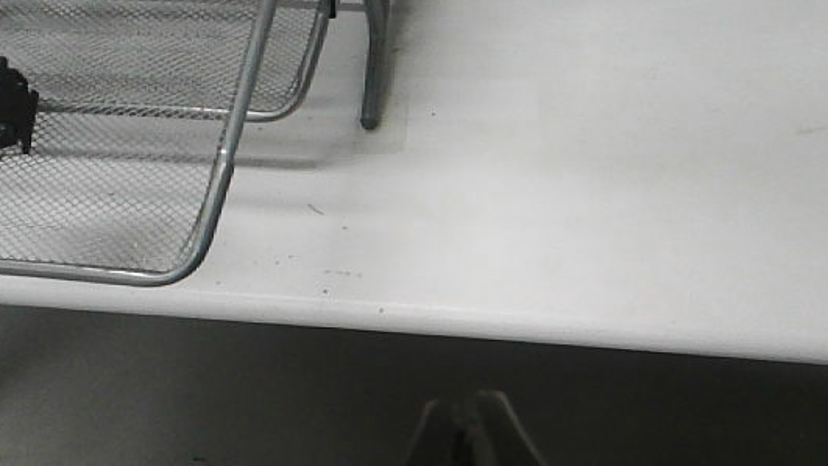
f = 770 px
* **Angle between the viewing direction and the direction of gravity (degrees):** 27
